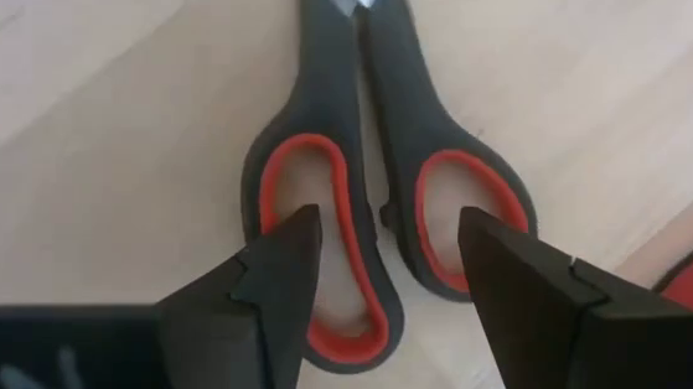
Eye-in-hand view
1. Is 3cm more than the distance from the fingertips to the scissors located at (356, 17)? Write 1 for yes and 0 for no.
0
